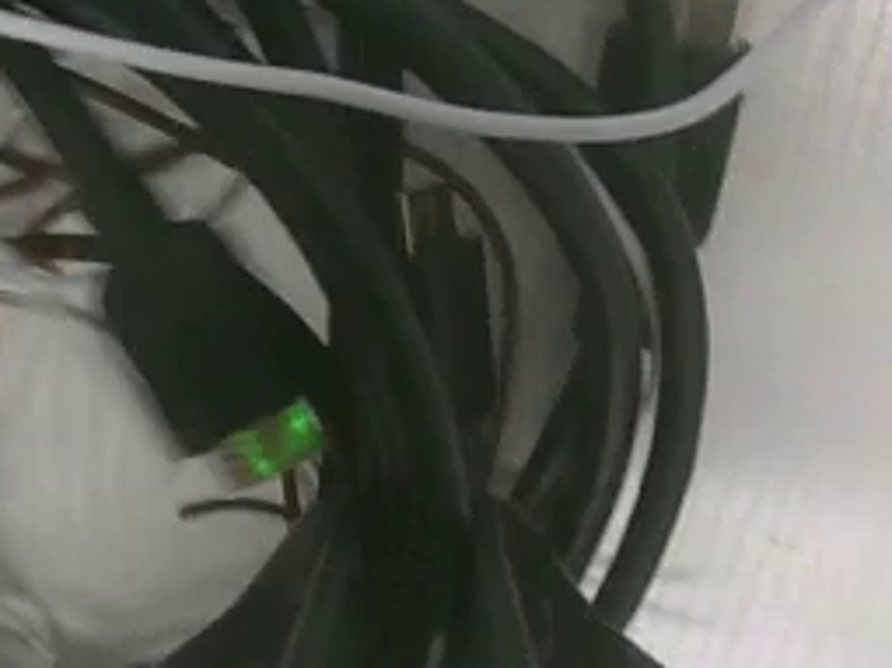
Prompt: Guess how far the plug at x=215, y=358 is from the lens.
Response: 13.7 centimeters.

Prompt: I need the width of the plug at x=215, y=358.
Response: Best guess: 1.7 centimeters.

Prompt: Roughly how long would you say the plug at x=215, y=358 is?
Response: It comes to about 2.8 centimeters.

